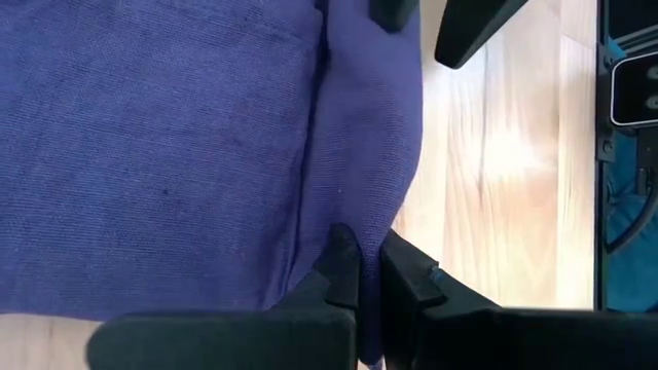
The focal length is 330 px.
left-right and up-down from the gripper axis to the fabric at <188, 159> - 5.5 centimeters to the left and 2.8 centimeters up
